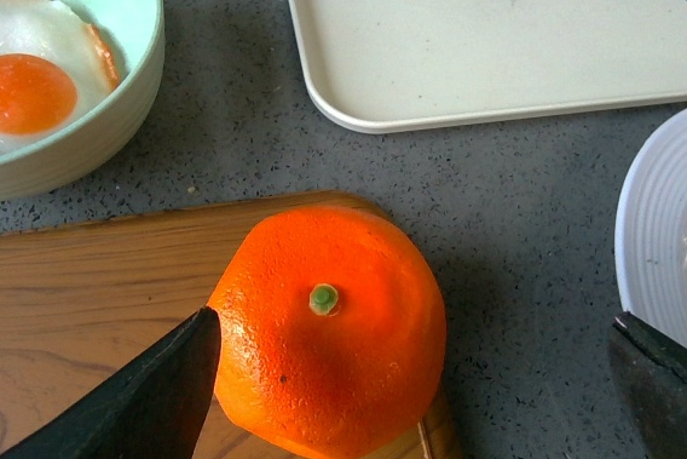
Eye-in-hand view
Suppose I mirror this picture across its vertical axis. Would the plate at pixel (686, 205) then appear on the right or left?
Left.
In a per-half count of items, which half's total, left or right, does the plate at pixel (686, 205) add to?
Right.
